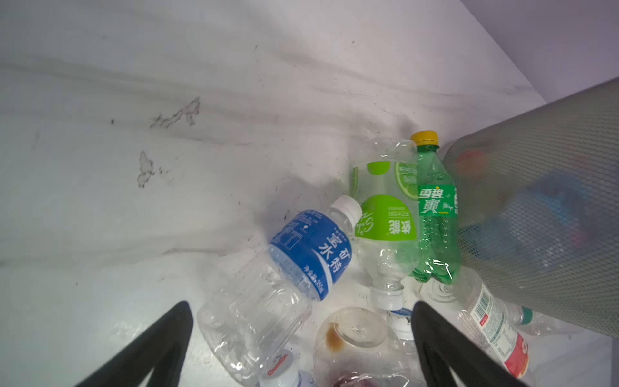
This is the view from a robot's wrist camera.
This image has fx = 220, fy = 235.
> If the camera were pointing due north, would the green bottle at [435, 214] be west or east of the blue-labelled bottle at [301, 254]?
east
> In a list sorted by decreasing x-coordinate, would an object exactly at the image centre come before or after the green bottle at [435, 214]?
after
